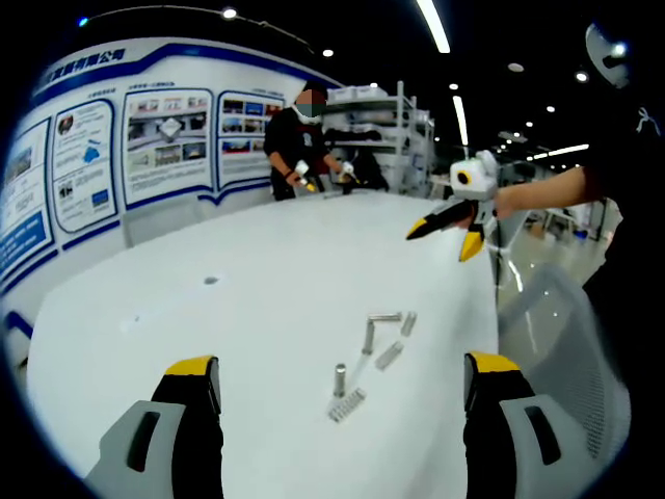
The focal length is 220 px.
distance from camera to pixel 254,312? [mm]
around 379 mm

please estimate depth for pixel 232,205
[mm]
around 2233 mm

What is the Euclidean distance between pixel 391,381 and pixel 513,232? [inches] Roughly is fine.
around 42 in

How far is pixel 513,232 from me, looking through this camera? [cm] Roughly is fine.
around 86 cm

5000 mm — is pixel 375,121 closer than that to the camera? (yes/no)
yes

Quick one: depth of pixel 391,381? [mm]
around 256 mm

